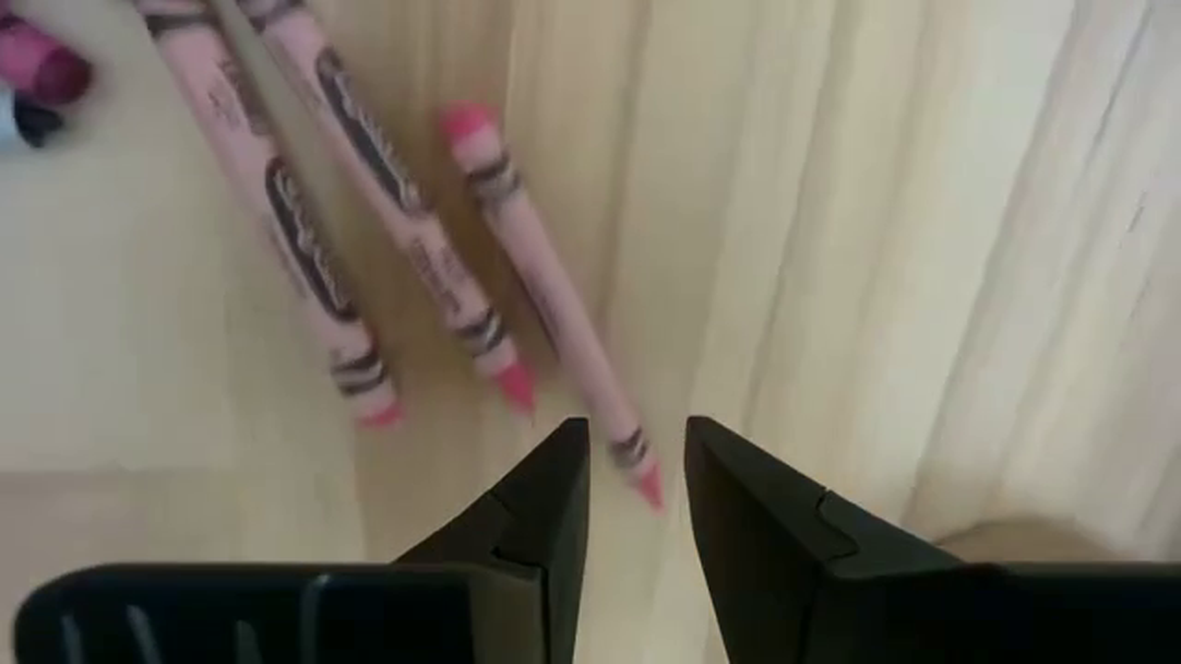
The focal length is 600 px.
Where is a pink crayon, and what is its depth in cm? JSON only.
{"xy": [477, 146], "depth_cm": 10.2}
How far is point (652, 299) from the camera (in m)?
0.123
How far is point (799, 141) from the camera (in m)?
0.120
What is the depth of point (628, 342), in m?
0.124
